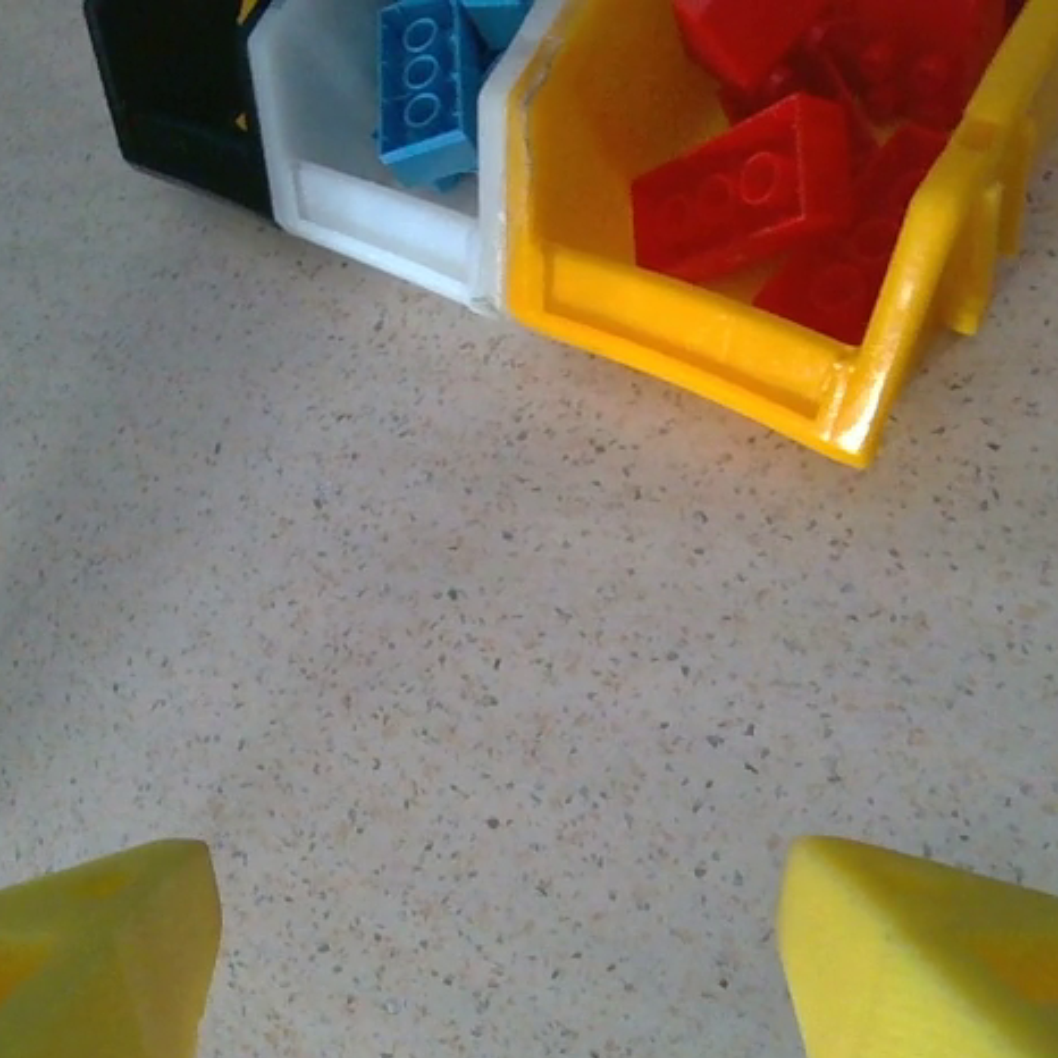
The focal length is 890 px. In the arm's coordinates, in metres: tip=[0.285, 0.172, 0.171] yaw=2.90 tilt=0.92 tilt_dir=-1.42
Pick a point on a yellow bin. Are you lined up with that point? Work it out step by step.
Yellow bin: pixel (661, 307)
Going straight down, the gripper lands at: (771, 888)
Error right in the picture ≈ -0.003 m
Error up in the picture ≈ 0.147 m
Picture right, in the arm's axes = (cos(yaw), sin(yaw)) = (cos(2.90), sin(2.90)) = (-0.971, 0.239)
Picture up, in the arm's axes = (-sin(yaw), cos(yaw)) = (-0.239, -0.971)
Move = error right * picture right + error up * picture up = -0.003 * (-0.971, 0.239) + 0.147 * (-0.239, -0.971) = (-0.032, -0.143) m
Target = tip + move = (0.285, 0.172) + (-0.032, -0.143) = (0.253, 0.029) m
Length of the move = sqrt((-0.032)^2 + (-0.143)^2) = 0.147 m
Lined up (within 0.02 m)? 0.147 >= 0.02, so no
